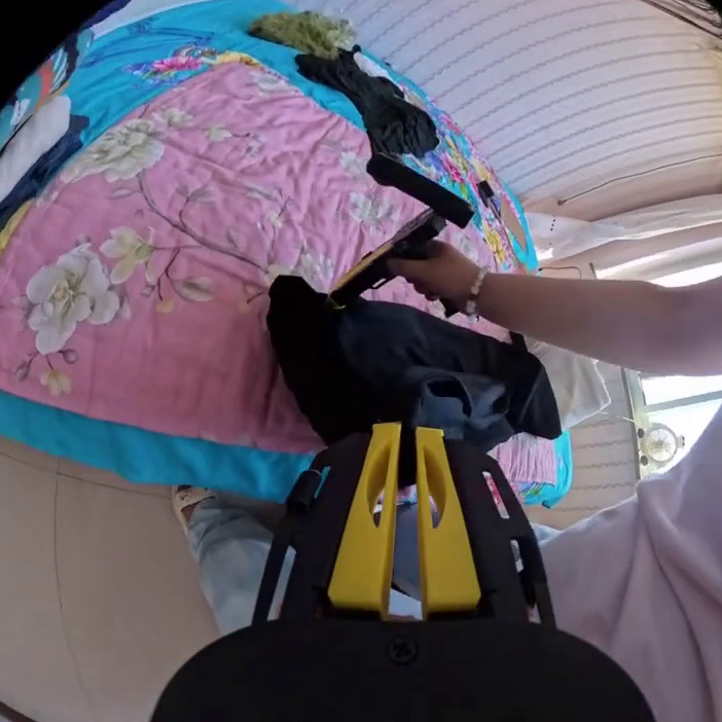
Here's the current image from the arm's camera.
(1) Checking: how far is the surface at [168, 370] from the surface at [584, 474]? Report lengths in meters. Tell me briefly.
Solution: Close to 2.68 metres.
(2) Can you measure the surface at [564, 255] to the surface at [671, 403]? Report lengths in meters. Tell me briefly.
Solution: Estimated: 1.84 metres.
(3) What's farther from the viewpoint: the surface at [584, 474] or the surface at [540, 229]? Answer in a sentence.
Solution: My answer is the surface at [540, 229].
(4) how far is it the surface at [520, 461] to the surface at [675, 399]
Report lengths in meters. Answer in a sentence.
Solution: I get 2.03 metres.
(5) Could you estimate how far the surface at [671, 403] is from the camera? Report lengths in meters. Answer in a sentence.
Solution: The depth is 1.48 metres.
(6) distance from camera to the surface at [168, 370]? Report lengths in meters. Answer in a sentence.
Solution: The camera is 0.39 metres from the surface at [168, 370].
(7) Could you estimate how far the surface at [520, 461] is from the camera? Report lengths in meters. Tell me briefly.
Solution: Roughly 0.96 metres from the viewpoint.
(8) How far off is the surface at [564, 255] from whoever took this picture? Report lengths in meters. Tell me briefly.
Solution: 2.54 metres from the camera.
